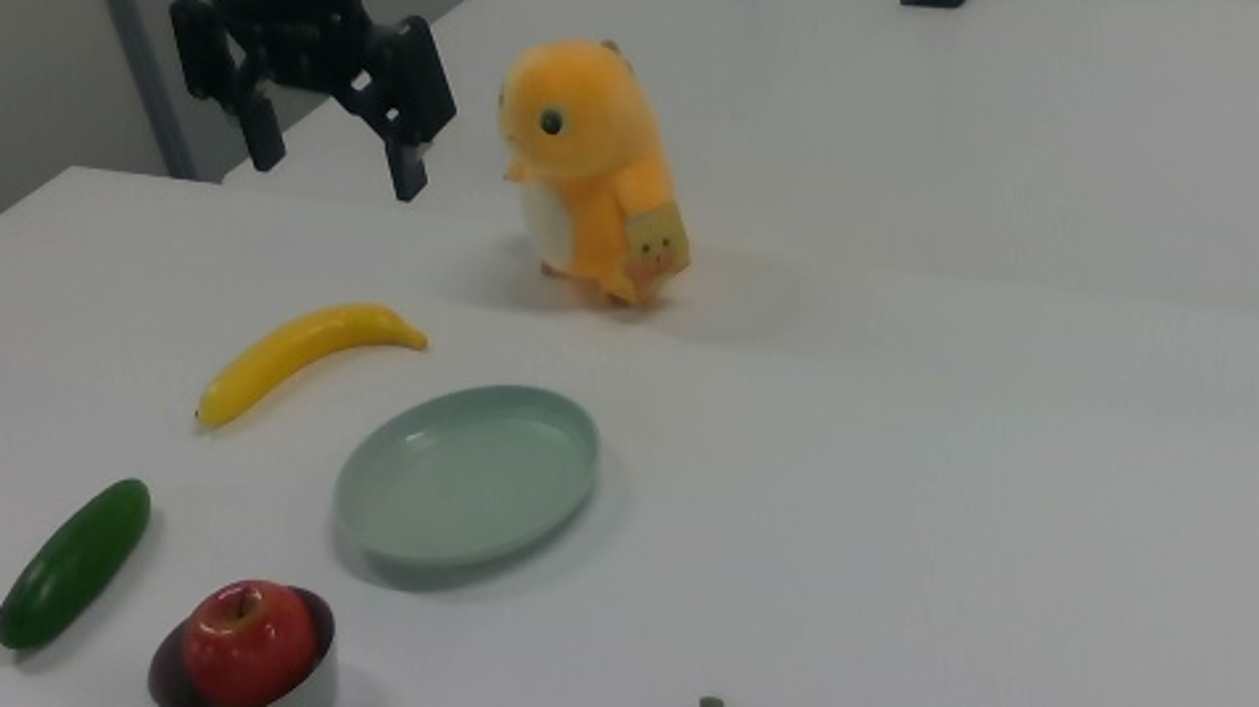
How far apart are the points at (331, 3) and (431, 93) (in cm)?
7.0
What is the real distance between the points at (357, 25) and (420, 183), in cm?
9.2
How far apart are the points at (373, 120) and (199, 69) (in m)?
0.107
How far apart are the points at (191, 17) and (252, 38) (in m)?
0.036
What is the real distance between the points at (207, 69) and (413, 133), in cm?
12.7
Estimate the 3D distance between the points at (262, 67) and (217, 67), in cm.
6.7
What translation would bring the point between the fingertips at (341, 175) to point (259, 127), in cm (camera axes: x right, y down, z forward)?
-4.4, -2.6, -0.5
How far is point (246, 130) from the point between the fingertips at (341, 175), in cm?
5.6
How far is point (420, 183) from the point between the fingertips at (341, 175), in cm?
5.7
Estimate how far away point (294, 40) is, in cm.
81.5
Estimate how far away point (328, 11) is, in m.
0.787
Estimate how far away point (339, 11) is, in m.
0.791
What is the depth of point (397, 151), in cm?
84.1
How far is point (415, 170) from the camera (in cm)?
84.8
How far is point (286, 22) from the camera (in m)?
0.780
